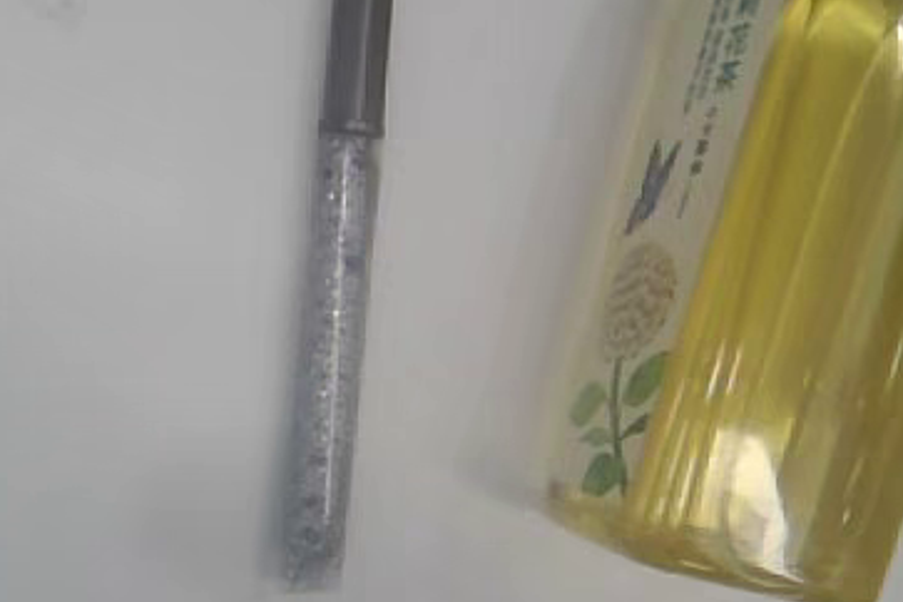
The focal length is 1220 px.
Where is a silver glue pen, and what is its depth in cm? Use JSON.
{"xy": [344, 185], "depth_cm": 25.0}
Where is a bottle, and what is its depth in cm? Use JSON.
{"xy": [854, 55], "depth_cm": 22.2}
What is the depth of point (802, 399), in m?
0.228
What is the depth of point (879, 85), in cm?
22.3
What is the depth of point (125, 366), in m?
0.257
